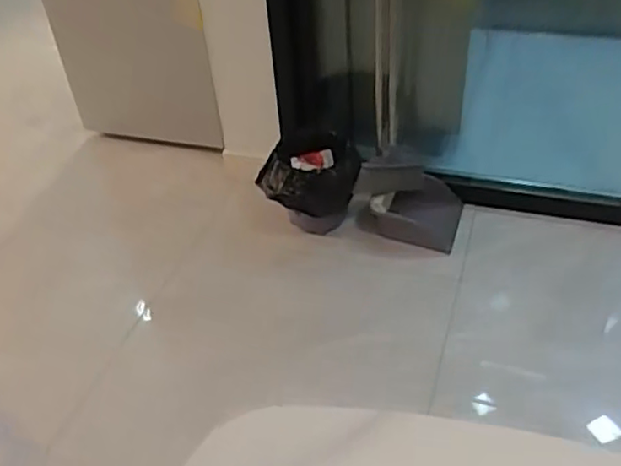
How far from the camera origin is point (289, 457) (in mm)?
557

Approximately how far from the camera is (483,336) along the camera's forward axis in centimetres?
172.0

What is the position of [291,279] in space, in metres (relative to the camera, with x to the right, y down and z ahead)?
(-0.060, 0.147, 2.086)

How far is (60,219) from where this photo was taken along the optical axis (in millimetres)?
2468

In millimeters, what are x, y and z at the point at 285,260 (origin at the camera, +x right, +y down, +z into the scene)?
(-79, 87, 2071)

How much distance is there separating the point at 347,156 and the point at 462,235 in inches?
16.64

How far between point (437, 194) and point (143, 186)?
1.04 m

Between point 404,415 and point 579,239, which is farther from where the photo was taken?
point 579,239

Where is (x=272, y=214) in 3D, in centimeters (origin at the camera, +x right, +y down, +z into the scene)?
(-12.1, -5.9, 207.2)

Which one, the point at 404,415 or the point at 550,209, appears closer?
the point at 404,415

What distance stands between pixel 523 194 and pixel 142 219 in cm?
131.6

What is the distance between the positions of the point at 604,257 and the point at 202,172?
1.29 metres

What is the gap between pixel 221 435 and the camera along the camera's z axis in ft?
1.83

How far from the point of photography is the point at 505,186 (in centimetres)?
205.8

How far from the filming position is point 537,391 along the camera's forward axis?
1597 millimetres

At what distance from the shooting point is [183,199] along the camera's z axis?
2274 millimetres

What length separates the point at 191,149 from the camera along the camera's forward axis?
7.255 ft

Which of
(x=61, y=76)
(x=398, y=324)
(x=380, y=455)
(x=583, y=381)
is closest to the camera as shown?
(x=380, y=455)

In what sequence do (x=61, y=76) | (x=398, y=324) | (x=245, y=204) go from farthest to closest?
(x=61, y=76), (x=245, y=204), (x=398, y=324)

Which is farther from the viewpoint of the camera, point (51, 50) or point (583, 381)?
point (51, 50)

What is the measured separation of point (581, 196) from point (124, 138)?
5.013 feet

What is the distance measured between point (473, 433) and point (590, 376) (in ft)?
3.89

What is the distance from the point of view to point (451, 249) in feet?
6.18
